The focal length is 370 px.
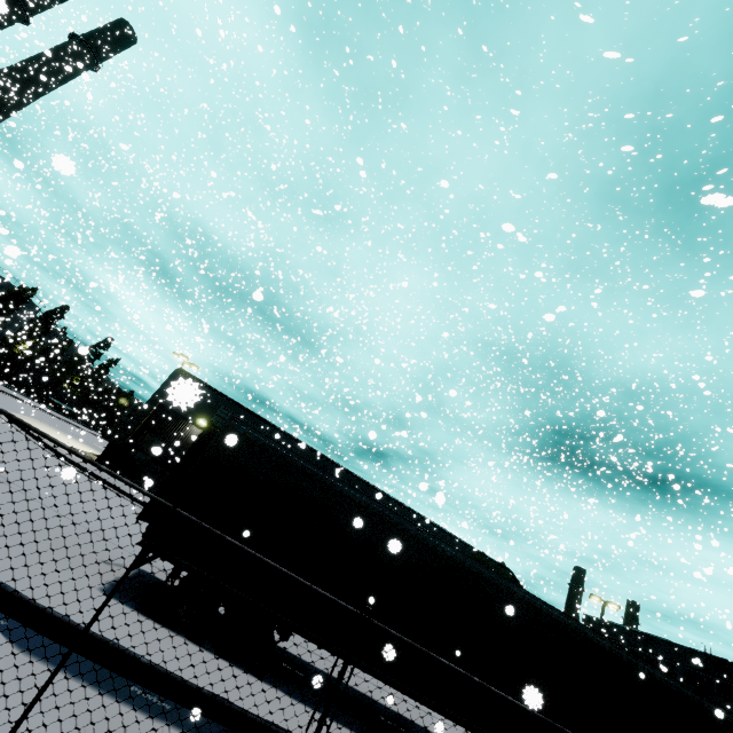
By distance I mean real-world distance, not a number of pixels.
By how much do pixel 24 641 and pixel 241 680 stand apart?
10.4ft

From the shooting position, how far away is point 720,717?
789cm

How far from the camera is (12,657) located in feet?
14.6

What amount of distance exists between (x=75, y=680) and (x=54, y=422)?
50.3 m

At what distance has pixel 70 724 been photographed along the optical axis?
3.83m

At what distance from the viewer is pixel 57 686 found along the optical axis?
452cm

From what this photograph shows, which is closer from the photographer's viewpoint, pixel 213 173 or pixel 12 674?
pixel 12 674

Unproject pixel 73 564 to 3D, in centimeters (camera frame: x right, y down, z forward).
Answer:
(-547, 370, 686)

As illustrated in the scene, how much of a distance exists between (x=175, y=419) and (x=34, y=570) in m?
21.3

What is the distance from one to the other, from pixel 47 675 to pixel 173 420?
22.9m

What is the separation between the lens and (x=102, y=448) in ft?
134

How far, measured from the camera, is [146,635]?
578cm

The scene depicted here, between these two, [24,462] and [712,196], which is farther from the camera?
[24,462]

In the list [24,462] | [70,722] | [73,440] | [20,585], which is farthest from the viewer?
[73,440]

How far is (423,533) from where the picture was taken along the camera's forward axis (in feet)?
27.3

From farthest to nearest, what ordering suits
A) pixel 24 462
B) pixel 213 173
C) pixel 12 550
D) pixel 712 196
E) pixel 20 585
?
1. pixel 24 462
2. pixel 213 173
3. pixel 12 550
4. pixel 20 585
5. pixel 712 196

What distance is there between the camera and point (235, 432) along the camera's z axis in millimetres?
7914

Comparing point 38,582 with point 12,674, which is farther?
point 38,582

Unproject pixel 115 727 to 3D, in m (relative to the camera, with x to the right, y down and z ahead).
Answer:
(-3.03, 4.35, 4.41)

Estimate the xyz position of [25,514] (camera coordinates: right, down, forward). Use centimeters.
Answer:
(-734, 320, 790)

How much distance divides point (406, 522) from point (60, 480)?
14585 millimetres

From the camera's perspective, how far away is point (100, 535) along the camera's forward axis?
9383mm

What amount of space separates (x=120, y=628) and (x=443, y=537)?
26.8 m
